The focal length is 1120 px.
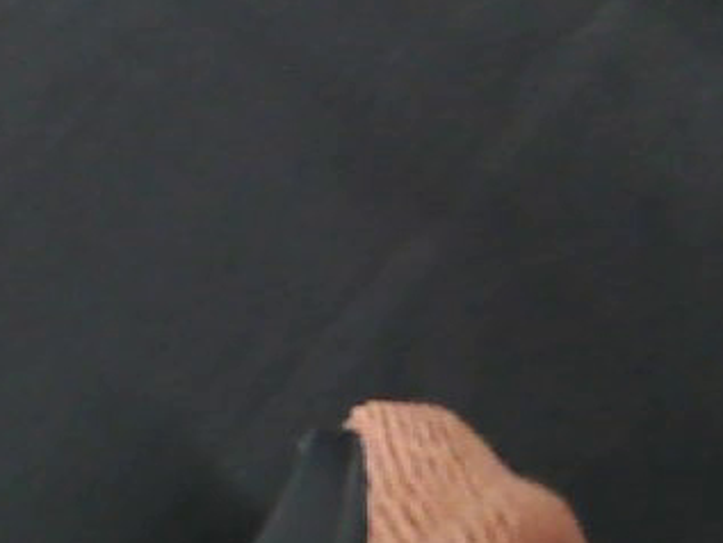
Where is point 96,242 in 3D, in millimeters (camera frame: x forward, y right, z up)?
(811, -190, 21)

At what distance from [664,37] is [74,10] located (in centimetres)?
50.0

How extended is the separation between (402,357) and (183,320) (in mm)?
171

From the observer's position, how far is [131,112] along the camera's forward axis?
32.94 inches

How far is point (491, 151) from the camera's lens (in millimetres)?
661

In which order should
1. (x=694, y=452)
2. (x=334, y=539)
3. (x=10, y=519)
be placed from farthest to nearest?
1. (x=10, y=519)
2. (x=694, y=452)
3. (x=334, y=539)

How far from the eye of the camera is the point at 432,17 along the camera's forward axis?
2.349ft

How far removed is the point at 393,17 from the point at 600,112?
171 millimetres

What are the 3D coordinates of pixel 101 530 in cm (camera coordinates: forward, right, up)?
(72.4, -16.4, -16.3)

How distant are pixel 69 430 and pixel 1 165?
0.245 m

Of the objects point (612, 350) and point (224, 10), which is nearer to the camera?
point (612, 350)

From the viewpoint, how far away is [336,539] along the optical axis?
9.3 centimetres

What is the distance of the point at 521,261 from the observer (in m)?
0.630

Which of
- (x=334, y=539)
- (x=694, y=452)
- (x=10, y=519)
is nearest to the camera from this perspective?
(x=334, y=539)

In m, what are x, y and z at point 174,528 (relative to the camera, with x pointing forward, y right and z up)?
(0.696, -0.114, -0.155)

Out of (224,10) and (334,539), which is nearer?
(334,539)

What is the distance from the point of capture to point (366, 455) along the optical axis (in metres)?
0.110

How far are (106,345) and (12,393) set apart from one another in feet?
0.283

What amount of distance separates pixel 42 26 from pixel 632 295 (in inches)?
22.40

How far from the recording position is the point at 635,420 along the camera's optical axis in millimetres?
569

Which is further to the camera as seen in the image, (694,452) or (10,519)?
(10,519)

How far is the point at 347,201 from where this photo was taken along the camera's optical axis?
2.314 feet

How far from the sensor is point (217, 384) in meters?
0.713
